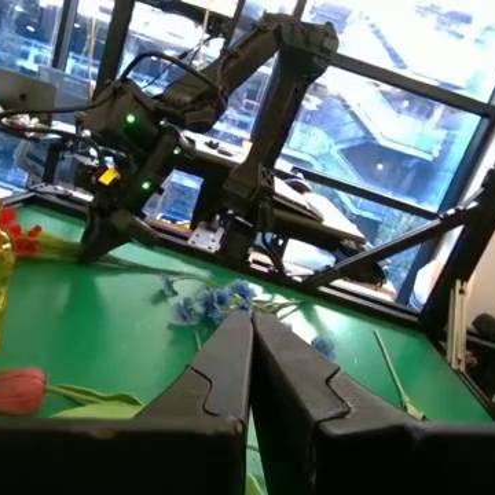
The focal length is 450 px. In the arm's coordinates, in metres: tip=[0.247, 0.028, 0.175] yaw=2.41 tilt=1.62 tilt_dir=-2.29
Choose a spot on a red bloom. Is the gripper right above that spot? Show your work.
Red bloom: at (11, 387)
Going straight down, the gripper lands: below the image
Offset right in the image: about -0.105 m
Offset up in the image: about 0.177 m
Image right, in the arm's axes = (cos(yaw), sin(yaw)) = (cos(2.41), sin(2.41)) = (-0.744, 0.668)
Image up, in the arm's axes = (-sin(yaw), cos(yaw)) = (-0.668, -0.744)
Move = offset right * image right + offset up * image up = -0.105 * (-0.744, 0.668) + 0.177 * (-0.668, -0.744) = (-0.040, -0.202) m
Target = tip + move = (0.247, 0.028) + (-0.040, -0.202) = (0.207, -0.174) m
Distance to move = sqrt((-0.040)^2 + (-0.202)^2) = 0.206 m
Lined up (within 0.02 m)? 0.206 >= 0.02, so no
